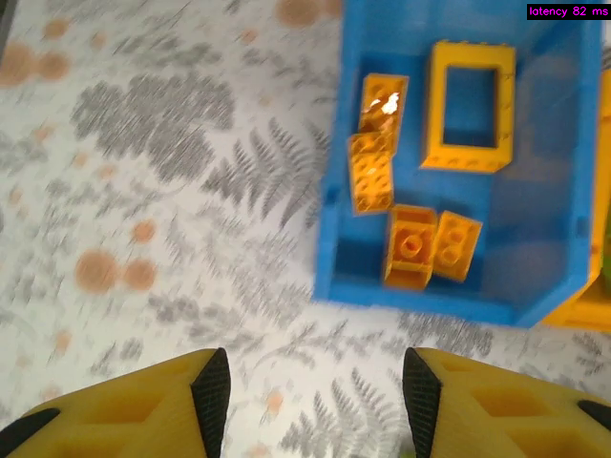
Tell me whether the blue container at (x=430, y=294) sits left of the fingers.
No

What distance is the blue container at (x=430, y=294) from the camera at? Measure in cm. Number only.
26.3

